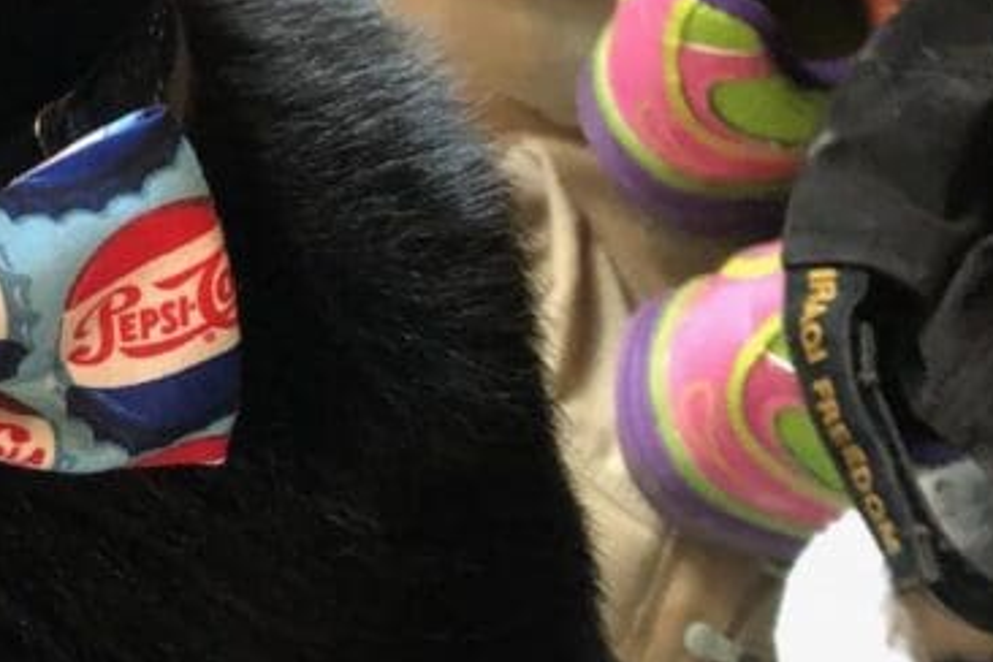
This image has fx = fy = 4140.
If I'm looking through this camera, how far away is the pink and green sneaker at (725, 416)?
about 86.7 centimeters
